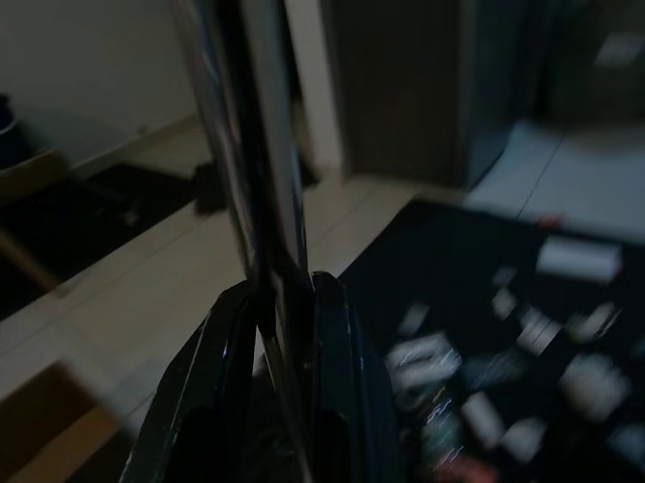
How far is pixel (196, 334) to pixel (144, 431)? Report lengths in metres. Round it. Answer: 0.02 m
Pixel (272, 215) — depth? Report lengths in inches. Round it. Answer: 3 in
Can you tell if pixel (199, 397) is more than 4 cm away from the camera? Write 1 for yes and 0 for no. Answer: 1
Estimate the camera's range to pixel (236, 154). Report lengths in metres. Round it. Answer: 0.07 m
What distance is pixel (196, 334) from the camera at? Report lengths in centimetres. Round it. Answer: 9 cm
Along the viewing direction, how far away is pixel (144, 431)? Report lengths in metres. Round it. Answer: 0.07 m
